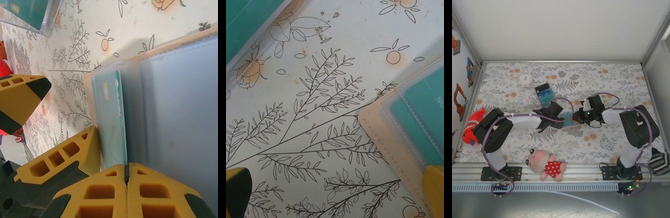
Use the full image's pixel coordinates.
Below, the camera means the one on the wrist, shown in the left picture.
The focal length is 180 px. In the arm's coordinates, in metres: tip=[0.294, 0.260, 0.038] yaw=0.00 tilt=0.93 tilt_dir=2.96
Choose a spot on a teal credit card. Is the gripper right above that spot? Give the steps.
Teal credit card: at (111, 121)
Where the gripper would land: (156, 158)
Gap right in the image: about -0.024 m
Gap up in the image: about 0.020 m
Image right, in the arm's axes = (cos(yaw), sin(yaw)) = (cos(0.00), sin(0.00)) = (1.000, 0.000)
Image up, in the arm's axes = (-sin(yaw), cos(yaw)) = (0.000, 1.000)
Move = gap right * image right + gap up * image up = -0.024 * (1.000, 0.000) + 0.020 * (0.000, 1.000) = (-0.024, 0.020) m
Target = tip + move = (0.294, 0.260) + (-0.024, 0.020) = (0.270, 0.280) m
Length of the move = sqrt((-0.024)^2 + 0.020^2) = 0.031 m
Lined up (within 0.02 m)? 0.031 >= 0.02, so no
